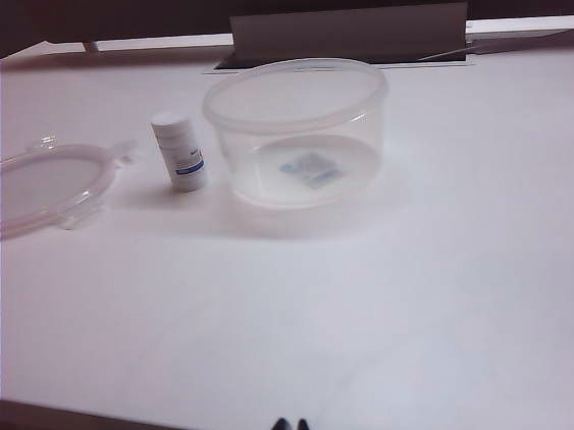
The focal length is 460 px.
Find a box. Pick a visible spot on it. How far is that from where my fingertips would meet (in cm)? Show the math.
Where the fingertips would meet: at (288, 423), depth ≈ 9.6 cm
Box: at (296, 131), depth ≈ 32.5 cm
Forward = object depth - fingertip depth = 32.5 - 9.6 = 22.9 cm
Right of the fingertips ≈ -1.6 cm
Down from the fingertips ≈ -11.5 cm
Total distance = √(forward² + right² + down²) = √(22.9² + (-1.6)² + (-11.5)²) = 25.7 cm
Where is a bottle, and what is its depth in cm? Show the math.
Pixel: (179, 153)
Opposite edges: (167, 113), (194, 190)
Size in the image = √((194 - 167)² + (190 - 113)²) = 82 px
Real size ≈ 6.8 cm
Distance from the camera = focal length × real size / size in the image = 460 × 6.8 / 82 = 38.1 cm
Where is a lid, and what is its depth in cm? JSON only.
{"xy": [47, 183], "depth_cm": 44.4}
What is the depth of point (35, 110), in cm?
64.0
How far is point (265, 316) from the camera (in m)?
0.272
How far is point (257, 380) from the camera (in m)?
0.236
